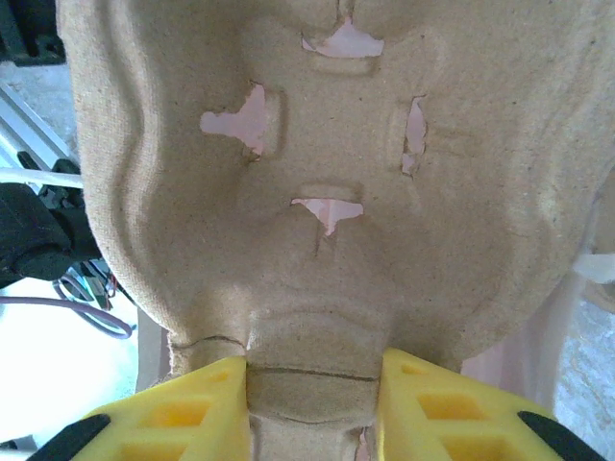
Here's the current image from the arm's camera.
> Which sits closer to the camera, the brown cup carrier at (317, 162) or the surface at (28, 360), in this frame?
Closer: the brown cup carrier at (317, 162)
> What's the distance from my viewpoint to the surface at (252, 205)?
Roughly 10.8 cm.
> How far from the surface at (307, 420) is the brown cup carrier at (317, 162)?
6.5 cm
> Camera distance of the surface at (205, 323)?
I'd say 9.3 cm.
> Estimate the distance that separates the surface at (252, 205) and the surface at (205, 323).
My estimate is 3.5 cm.
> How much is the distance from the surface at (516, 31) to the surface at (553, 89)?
1.3 cm
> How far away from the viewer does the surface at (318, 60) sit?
Looks like 9.5 cm.
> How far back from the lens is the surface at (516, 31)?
7.0 cm from the camera.
